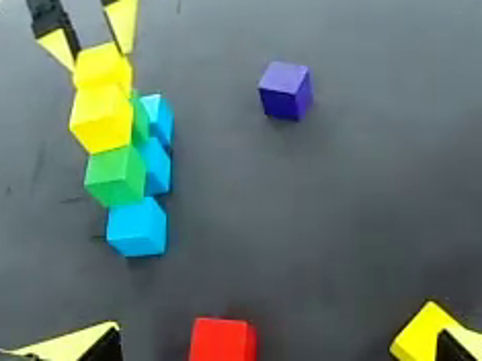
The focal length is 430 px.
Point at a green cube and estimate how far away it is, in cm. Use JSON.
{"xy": [117, 173], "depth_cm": 25.2}
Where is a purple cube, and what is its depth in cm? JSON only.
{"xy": [286, 83], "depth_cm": 31.3}
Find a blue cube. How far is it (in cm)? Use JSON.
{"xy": [136, 226], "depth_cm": 26.6}
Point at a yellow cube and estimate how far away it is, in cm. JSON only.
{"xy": [103, 111], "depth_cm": 24.3}
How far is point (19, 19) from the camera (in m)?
0.513
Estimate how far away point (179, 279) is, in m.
0.274
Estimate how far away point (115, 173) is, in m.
0.252
